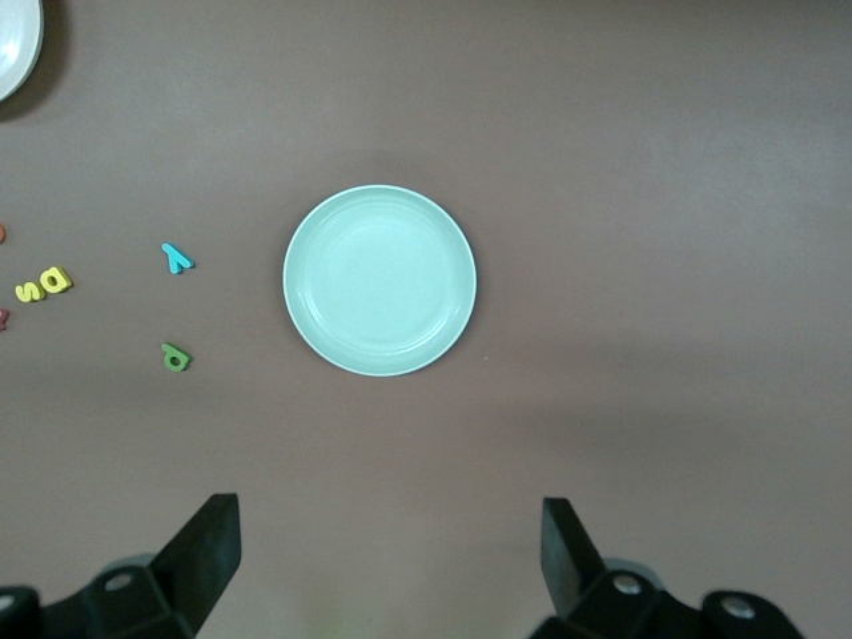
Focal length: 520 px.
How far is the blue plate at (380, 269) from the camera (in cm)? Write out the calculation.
Actual size: about 19.9 cm
Edge pixels: (380, 185), (380, 376)
Size in pixels = 376 - 185 = 191 px
Depth = focal length * actual size / size in pixels = 520 * 19.9 / 191 = 54.2 cm
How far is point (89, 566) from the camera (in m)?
0.631
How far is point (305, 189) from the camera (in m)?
0.537
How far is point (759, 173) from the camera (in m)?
0.533
